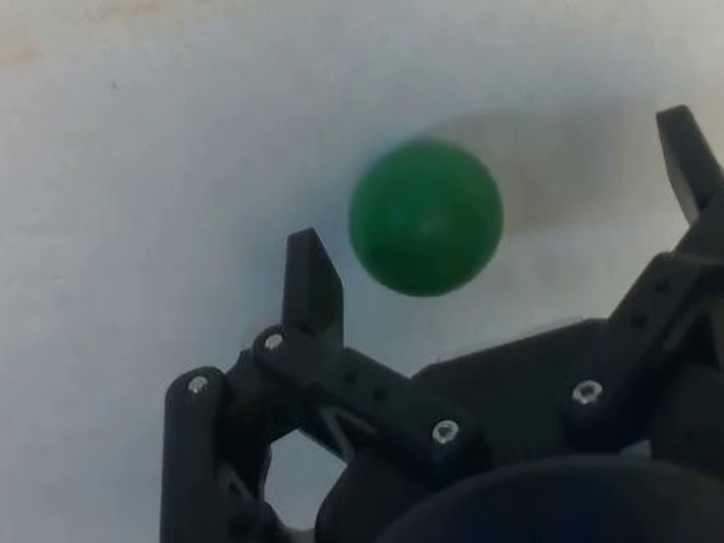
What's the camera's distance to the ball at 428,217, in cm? 26.2
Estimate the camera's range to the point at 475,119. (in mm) 287
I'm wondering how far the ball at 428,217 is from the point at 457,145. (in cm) 3.8
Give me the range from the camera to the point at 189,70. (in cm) 28.5
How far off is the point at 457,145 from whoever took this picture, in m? 0.291
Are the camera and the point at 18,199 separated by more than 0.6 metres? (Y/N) N
